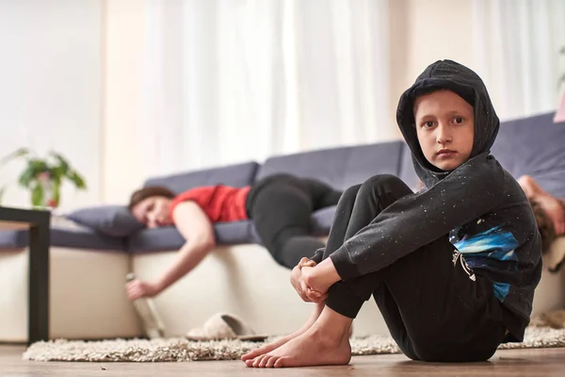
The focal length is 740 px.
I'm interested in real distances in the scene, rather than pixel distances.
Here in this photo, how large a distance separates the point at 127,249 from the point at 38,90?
2056mm

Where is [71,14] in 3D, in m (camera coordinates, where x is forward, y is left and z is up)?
(5.04, 1.43, 1.18)

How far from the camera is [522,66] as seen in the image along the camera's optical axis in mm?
3789

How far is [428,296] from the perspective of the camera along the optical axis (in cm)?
120

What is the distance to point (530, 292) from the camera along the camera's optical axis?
4.07 ft

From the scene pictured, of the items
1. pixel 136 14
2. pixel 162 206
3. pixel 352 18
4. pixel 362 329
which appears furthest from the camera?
pixel 136 14

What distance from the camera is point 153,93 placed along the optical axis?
4730 millimetres

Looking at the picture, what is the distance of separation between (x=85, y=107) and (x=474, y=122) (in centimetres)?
407

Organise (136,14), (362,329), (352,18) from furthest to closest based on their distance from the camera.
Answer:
(136,14), (352,18), (362,329)

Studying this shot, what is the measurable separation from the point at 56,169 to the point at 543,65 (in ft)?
8.46

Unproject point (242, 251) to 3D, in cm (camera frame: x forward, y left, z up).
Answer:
(293, 16, -25)

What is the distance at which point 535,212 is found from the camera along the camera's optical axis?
2285 mm

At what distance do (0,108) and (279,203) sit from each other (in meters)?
2.87

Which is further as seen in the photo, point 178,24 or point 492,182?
point 178,24

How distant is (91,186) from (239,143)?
1.14 meters

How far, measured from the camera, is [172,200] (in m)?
3.26

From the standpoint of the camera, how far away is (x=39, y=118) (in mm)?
4836

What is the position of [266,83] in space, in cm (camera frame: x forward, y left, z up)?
(438, 10, 62)

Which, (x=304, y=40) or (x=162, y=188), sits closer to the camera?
(x=162, y=188)

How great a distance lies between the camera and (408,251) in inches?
45.5

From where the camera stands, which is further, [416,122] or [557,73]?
[557,73]

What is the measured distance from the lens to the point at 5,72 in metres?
4.87

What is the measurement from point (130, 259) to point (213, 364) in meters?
1.95
